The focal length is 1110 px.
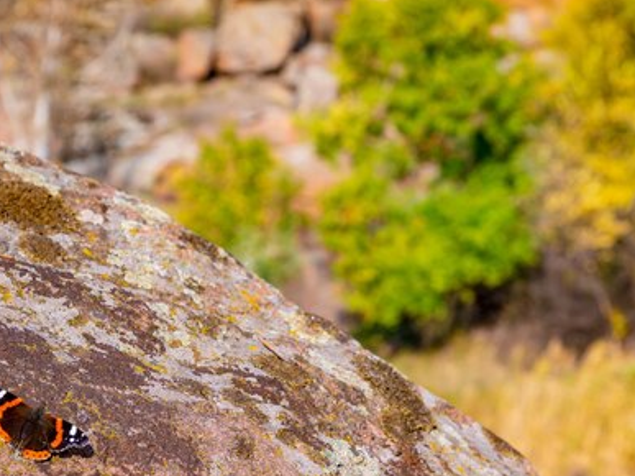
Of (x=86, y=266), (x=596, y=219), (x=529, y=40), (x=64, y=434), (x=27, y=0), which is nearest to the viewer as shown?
(x=64, y=434)

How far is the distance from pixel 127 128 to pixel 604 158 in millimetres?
18790

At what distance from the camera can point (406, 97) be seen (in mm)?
23435

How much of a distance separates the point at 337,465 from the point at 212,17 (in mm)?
43923

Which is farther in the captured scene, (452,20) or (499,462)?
(452,20)

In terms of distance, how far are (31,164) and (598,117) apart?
82.5 ft

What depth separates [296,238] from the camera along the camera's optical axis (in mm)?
25141

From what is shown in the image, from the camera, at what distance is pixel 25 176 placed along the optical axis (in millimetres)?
2094

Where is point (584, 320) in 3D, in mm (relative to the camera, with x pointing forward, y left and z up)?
(21676, -5284, -1637)

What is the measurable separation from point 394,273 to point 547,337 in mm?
3369

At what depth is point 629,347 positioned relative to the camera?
20.4 m

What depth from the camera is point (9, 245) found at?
1893 mm

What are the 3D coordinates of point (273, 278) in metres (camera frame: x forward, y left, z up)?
(22.47, 0.89, -0.81)

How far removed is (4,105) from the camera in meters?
33.4

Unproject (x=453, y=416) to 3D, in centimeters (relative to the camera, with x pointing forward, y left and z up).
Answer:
(204, -25, -33)

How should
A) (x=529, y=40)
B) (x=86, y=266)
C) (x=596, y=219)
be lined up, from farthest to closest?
(x=529, y=40), (x=596, y=219), (x=86, y=266)

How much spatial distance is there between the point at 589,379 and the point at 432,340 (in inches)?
375

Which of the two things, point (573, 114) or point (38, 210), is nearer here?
point (38, 210)

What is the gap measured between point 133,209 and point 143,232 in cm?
9

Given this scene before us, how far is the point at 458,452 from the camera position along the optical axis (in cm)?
192

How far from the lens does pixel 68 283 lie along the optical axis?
185cm

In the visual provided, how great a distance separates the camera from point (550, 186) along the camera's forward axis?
24.1 metres

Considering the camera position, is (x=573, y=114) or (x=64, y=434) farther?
(x=573, y=114)
